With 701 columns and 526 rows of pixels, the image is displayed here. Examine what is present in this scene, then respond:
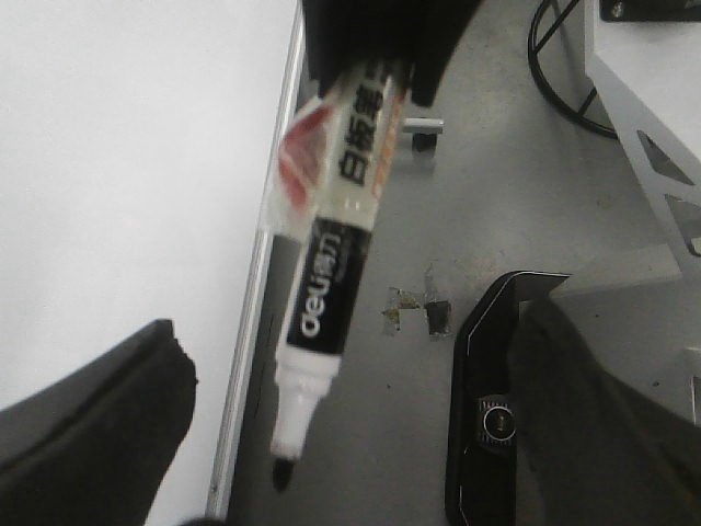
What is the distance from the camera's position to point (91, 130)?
0.334m

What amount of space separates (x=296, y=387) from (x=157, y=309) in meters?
0.269

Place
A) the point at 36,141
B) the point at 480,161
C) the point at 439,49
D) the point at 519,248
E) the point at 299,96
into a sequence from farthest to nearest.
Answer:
the point at 480,161
the point at 519,248
the point at 299,96
the point at 36,141
the point at 439,49

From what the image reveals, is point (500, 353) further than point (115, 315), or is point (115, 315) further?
point (500, 353)

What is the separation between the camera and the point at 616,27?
37.6cm

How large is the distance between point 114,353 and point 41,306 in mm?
252

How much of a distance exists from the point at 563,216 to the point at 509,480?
0.568 m

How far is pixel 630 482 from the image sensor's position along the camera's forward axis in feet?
0.223

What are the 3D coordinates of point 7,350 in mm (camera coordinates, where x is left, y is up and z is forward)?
(182, -59, 287)

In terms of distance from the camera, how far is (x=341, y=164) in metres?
0.121

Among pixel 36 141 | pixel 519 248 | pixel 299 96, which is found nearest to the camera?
pixel 36 141

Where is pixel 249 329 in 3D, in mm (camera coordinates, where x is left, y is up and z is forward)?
(79, -70, 413)

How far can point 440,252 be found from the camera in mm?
1144

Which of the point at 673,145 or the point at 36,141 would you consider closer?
the point at 36,141

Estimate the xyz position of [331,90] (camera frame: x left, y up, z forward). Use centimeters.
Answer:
(0.5, 3.5, 12.7)

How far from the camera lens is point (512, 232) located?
1.147 metres

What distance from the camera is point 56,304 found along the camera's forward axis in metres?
0.308

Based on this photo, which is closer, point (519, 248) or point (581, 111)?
point (519, 248)

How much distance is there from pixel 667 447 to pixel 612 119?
15.61 inches

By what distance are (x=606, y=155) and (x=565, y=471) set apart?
1.238m

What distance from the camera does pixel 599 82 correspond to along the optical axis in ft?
1.277

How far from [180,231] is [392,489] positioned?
2.637ft

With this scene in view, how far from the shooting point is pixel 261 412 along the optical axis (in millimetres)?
1065
